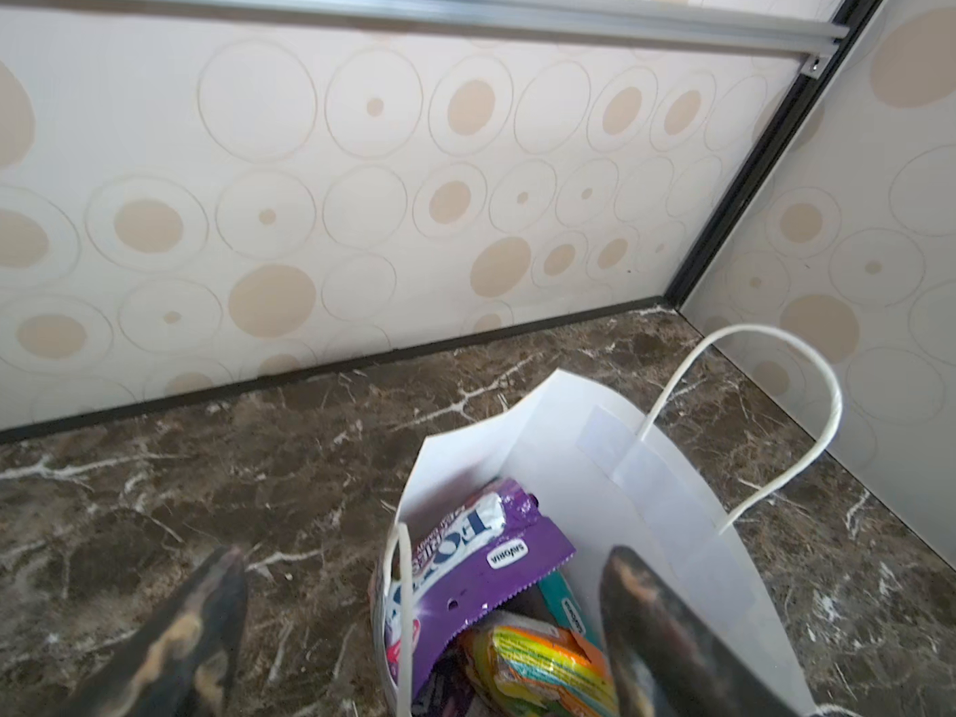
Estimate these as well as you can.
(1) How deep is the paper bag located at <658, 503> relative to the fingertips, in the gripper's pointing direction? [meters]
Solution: 0.14
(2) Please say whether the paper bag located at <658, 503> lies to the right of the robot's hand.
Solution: Yes.
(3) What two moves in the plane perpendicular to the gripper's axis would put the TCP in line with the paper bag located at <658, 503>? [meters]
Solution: right 0.15 / down 0.14
